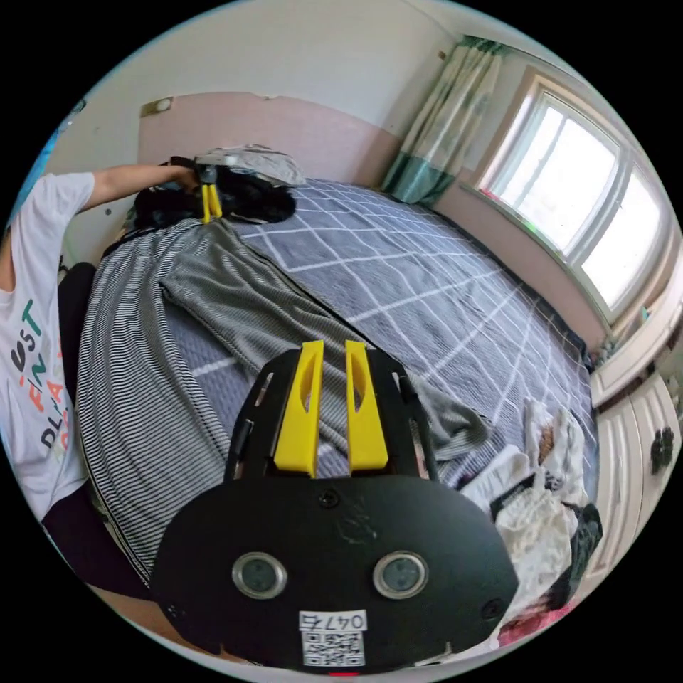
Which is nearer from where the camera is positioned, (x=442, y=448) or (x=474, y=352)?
(x=442, y=448)

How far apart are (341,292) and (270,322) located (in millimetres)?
167

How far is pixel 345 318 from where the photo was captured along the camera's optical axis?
0.36 metres

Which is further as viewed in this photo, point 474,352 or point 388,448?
point 474,352

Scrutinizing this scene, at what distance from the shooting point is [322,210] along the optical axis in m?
0.64

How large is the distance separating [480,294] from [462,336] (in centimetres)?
33.6

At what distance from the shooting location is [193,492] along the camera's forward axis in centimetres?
14.7

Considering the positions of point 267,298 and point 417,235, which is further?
point 417,235

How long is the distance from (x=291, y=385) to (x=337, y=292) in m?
0.33

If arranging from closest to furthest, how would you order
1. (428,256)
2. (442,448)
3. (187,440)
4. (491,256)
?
1. (187,440)
2. (442,448)
3. (428,256)
4. (491,256)

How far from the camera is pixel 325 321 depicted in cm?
30.6

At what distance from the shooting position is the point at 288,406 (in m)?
0.08

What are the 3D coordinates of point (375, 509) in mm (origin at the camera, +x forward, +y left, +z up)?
(42, -8, -43)

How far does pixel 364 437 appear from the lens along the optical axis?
67 millimetres

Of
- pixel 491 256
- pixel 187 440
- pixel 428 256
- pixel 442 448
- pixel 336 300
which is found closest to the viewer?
pixel 187 440

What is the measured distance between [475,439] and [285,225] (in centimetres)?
65.9

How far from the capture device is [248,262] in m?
0.35

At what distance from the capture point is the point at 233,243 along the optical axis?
358mm

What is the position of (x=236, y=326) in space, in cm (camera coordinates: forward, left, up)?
(26.5, 15.6, 2.8)

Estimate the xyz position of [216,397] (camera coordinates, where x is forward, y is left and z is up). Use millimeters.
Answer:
(219, 162, -66)

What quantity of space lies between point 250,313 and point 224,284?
82 millimetres

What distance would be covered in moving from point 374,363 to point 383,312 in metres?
0.32

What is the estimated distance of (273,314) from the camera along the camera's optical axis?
29.5cm
